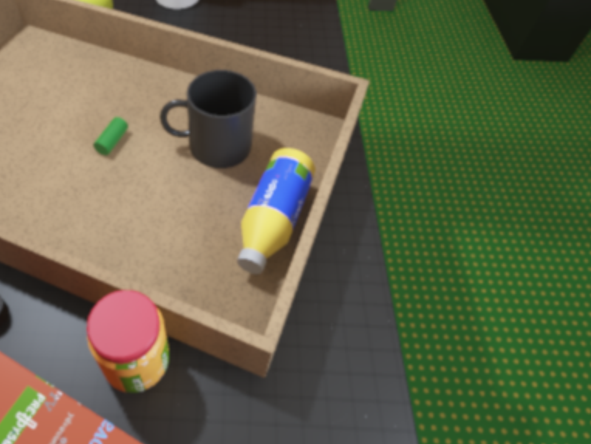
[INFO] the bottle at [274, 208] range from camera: 569 millimetres
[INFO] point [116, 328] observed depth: 431 millimetres
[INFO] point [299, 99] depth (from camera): 734 millimetres
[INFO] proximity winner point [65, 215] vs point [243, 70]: point [65, 215]
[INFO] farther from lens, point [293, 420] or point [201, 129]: point [201, 129]
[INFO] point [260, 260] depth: 550 millimetres
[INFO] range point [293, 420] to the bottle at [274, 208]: 215 millimetres
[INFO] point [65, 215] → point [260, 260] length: 253 millimetres
